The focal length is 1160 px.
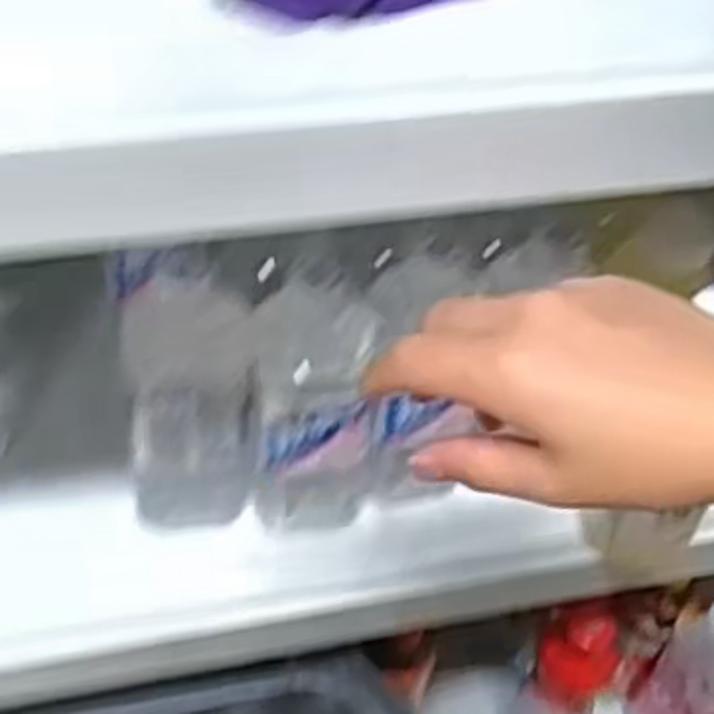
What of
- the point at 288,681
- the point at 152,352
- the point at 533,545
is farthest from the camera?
the point at 288,681

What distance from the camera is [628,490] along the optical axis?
14.52 inches

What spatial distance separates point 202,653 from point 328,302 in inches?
12.20

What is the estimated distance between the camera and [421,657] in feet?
2.97

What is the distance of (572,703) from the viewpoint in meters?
0.93

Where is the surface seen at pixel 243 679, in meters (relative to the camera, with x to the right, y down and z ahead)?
(-0.076, 0.216, 0.795)

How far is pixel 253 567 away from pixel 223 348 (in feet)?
0.65

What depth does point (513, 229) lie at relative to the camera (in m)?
0.59

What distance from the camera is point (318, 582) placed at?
0.74 m

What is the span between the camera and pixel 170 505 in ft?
2.29

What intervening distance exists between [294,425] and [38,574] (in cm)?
24.0

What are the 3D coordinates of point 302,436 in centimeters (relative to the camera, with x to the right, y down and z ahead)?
(-2.9, 4.2, 61.9)

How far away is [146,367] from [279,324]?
2.74 inches

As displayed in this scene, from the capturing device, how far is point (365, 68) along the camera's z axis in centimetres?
67.9

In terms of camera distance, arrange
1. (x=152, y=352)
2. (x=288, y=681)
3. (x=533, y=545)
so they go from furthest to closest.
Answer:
1. (x=288, y=681)
2. (x=533, y=545)
3. (x=152, y=352)

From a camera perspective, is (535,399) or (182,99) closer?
(535,399)

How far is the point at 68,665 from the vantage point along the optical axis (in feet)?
2.52

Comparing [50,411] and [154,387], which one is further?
[50,411]

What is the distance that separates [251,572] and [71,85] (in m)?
0.33

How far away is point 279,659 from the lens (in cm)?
78.6

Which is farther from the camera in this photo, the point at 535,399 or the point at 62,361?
the point at 62,361

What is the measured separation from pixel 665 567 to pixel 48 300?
0.43 metres

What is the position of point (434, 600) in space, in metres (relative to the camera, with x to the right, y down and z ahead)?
(0.051, 0.158, 0.762)
